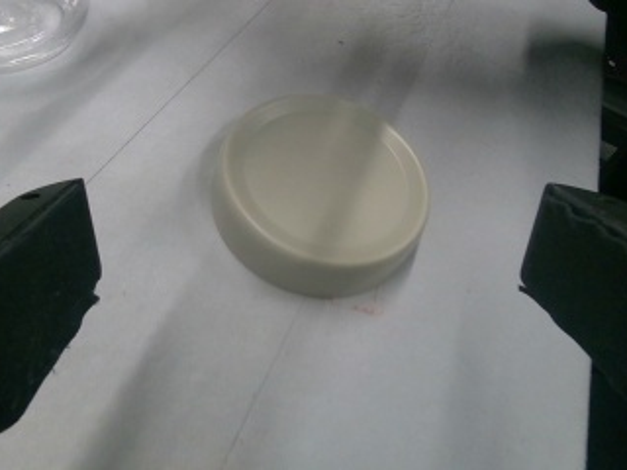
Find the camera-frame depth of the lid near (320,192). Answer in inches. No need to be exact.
Its depth is about 6 inches.
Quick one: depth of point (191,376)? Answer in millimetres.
130 millimetres, roughly.
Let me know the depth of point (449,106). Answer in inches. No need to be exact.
The depth is 9 inches.
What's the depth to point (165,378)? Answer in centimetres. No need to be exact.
Somewhere near 13 centimetres.
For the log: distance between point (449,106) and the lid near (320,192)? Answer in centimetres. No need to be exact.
The distance is about 12 centimetres.
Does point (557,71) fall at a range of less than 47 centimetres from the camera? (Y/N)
Y
